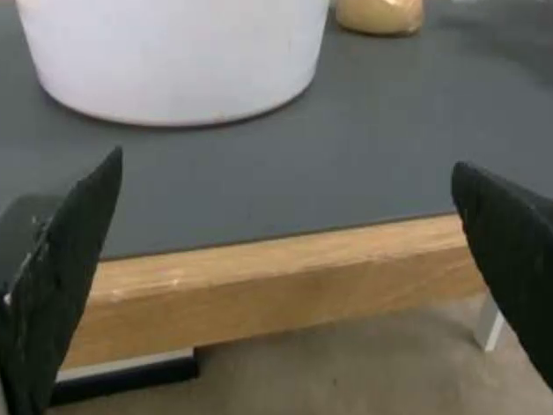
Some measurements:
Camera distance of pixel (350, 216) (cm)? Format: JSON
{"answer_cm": 18.8}
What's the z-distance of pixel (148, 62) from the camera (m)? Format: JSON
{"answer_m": 0.202}
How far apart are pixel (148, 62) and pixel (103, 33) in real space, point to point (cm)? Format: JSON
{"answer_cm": 2.3}
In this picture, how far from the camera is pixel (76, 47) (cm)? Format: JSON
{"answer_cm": 20.4}
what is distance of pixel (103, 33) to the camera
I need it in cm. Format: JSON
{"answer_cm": 19.5}
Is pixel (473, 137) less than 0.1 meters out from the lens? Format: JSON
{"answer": false}
